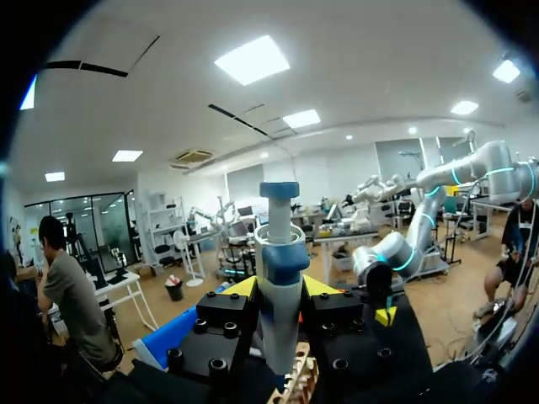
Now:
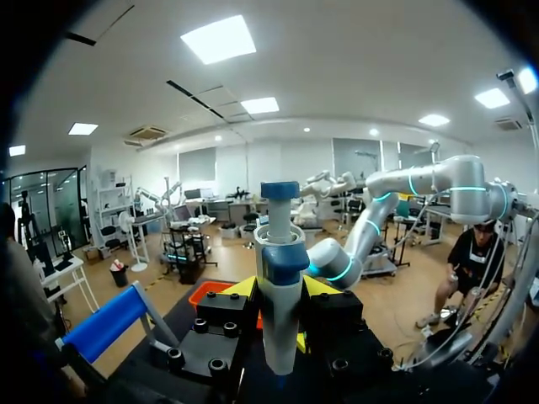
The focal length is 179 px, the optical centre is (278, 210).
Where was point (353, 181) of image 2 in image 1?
[402, 182]
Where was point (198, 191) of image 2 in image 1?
[249, 208]
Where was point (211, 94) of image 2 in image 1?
[253, 113]
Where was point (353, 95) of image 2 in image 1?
[386, 97]
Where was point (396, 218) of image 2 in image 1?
[445, 215]
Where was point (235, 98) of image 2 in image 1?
[277, 114]
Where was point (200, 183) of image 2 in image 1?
[250, 200]
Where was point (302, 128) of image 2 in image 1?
[345, 136]
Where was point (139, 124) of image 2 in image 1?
[184, 148]
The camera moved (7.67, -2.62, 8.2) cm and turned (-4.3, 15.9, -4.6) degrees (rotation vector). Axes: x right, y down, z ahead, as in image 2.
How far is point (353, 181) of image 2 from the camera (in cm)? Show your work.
In image 1: (402, 182)
Lens distortion: too large to triangulate
Depth by eye ≈ 159.1 cm
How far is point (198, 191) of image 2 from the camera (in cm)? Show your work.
In image 1: (249, 208)
Lens distortion: too large to triangulate
Depth by eye ≈ 557.4 cm
